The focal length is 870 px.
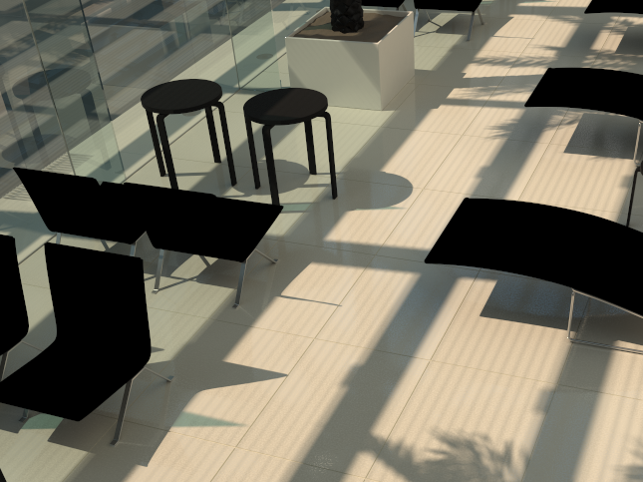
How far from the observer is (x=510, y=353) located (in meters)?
5.53

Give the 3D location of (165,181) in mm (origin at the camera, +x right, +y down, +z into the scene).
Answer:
(-1393, -508, 8195)

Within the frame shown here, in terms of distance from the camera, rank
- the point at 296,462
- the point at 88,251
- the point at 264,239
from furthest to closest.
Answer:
the point at 264,239
the point at 88,251
the point at 296,462

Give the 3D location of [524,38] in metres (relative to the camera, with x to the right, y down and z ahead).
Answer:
(2.36, -2.28, 10.70)

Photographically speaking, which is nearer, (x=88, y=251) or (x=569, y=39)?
(x=88, y=251)

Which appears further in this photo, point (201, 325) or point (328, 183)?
point (328, 183)

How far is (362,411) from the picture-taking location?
5162mm

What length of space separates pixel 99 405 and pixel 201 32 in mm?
5196

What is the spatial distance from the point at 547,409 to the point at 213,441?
1995 millimetres

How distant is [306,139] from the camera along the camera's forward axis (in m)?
7.91

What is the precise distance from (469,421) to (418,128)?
169 inches

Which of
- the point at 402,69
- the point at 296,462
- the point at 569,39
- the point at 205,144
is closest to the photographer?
the point at 296,462

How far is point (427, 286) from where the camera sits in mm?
6305

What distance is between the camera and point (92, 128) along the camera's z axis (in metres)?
7.32

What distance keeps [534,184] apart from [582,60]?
2984 mm

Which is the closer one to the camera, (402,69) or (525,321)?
(525,321)

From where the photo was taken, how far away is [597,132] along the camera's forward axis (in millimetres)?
8330

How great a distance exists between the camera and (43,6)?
22.8 feet

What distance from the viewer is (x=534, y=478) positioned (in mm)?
4541

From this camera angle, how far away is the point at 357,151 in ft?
27.6

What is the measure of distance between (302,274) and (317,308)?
0.48 m

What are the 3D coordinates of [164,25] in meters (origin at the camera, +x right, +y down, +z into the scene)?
(-1.42, -1.91, 8.66)

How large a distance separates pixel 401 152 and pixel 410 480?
4.25 m
